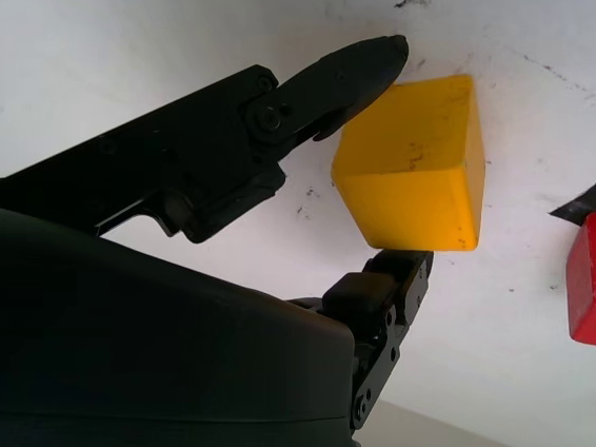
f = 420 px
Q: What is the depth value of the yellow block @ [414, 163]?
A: 13.2 centimeters.
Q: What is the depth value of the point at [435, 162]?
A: 12.9 centimeters.
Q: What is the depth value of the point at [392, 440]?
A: 84.1 centimeters.
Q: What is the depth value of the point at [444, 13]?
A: 13.0 centimeters.
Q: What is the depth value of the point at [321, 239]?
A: 28.7 centimeters.
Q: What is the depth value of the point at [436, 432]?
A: 75.4 centimeters.
